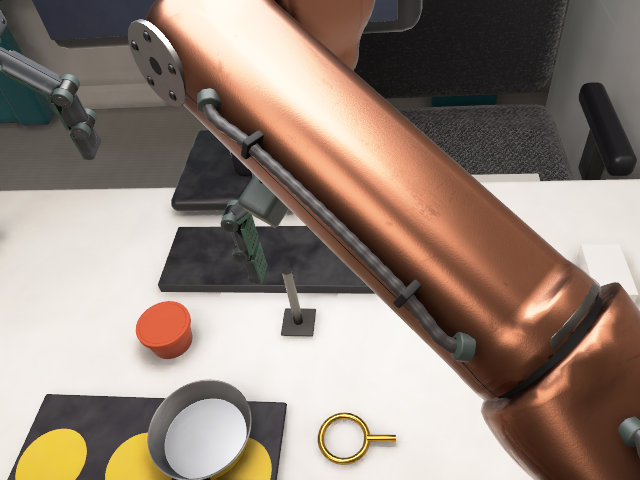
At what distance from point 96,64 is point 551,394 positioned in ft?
9.96

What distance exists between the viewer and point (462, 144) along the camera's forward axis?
4.994ft

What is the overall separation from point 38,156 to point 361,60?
1.82m

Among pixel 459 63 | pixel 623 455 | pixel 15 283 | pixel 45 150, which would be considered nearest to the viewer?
pixel 623 455

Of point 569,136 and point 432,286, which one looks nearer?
point 432,286

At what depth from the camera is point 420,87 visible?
5.369 feet

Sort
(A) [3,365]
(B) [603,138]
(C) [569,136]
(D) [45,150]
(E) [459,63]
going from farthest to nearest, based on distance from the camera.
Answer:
(D) [45,150]
(C) [569,136]
(E) [459,63]
(B) [603,138]
(A) [3,365]

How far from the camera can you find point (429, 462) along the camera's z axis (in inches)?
30.65

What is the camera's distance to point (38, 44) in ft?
9.10

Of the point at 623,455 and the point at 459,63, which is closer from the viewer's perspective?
the point at 623,455

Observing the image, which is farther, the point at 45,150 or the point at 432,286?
the point at 45,150

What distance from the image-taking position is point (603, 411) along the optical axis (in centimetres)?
22.1

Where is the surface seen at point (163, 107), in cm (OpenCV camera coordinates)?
(-80.0, -67.7, 284.2)

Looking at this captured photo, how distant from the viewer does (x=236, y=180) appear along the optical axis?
1167 mm

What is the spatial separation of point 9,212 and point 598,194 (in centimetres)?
125.2

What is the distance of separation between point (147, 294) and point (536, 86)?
1236 millimetres

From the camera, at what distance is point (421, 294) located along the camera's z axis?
0.24 metres

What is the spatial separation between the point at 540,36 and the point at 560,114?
0.68 meters

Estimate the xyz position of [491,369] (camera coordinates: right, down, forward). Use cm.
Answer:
(7.3, 5.5, 23.6)

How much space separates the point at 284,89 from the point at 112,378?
80.0 centimetres

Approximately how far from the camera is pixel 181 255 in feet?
3.50

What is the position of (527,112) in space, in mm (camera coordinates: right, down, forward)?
(593, -364, 1589)

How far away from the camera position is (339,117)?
258 millimetres
